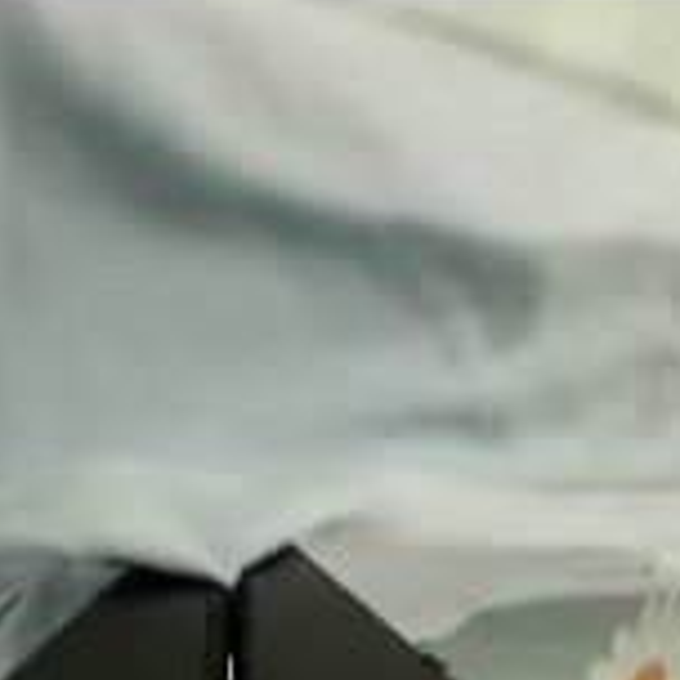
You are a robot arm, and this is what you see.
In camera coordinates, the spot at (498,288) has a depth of 35.7 centimetres.
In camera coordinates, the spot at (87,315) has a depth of 26.3 centimetres.
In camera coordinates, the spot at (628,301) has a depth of 40.7 centimetres.
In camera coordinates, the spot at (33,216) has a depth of 24.4 centimetres.
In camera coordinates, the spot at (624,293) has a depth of 40.4 centimetres.
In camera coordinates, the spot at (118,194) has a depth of 25.7 centimetres.
